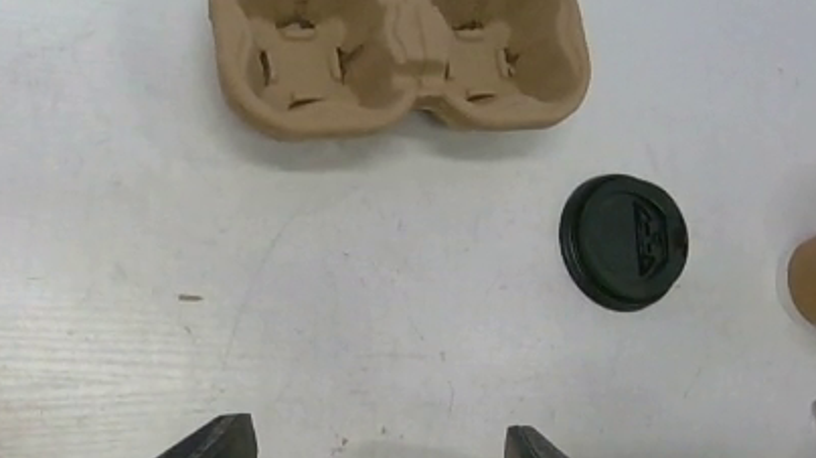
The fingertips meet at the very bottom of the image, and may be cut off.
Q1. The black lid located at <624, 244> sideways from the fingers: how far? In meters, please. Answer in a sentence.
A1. Relative to the jaws, the side-to-side position of the black lid located at <624, 244> is 0.141 m right.

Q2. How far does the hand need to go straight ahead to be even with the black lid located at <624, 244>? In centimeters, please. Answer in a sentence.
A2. The forward distance from the fingertips along the gripper's axis to the black lid located at <624, 244> is 28.9 cm.

